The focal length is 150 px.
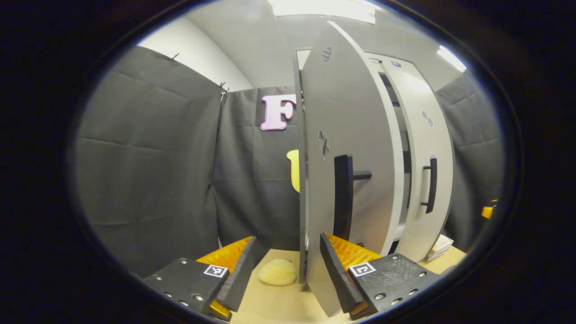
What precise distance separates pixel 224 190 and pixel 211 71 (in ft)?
5.815

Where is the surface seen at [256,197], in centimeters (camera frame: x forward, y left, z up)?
(84.1, 18.9, -22.4)

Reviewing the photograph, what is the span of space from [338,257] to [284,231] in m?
0.826

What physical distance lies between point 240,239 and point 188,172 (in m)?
0.596

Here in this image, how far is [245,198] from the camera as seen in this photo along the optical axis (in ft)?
2.758

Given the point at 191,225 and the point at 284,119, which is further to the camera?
the point at 284,119

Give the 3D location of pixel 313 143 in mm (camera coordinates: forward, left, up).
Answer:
(332, -61, 57)

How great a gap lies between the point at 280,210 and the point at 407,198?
2.367 feet

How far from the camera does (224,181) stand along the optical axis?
0.859 metres

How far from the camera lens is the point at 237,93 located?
103.4 centimetres

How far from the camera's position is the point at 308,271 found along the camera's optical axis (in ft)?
1.035

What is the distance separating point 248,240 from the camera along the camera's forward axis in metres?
0.126

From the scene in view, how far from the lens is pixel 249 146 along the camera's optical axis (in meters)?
0.916

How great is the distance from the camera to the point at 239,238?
81.7cm

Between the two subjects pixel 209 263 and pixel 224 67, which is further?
pixel 224 67

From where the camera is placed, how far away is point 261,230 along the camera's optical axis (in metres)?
0.820
